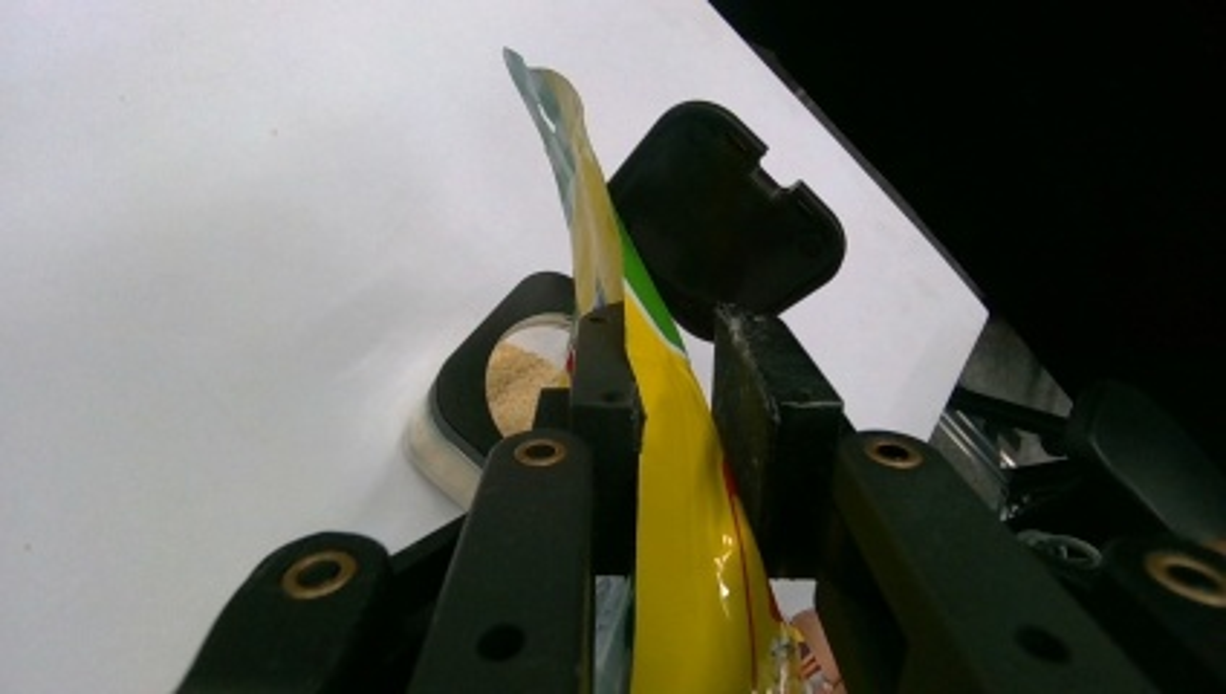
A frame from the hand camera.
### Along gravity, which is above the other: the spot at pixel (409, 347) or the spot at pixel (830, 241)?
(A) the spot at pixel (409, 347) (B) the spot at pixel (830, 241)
B

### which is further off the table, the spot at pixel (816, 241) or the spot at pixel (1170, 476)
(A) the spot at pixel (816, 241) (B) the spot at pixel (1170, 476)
A

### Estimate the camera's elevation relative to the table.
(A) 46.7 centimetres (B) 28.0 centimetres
B

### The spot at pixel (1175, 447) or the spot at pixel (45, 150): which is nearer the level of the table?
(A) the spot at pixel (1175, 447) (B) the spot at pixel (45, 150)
B

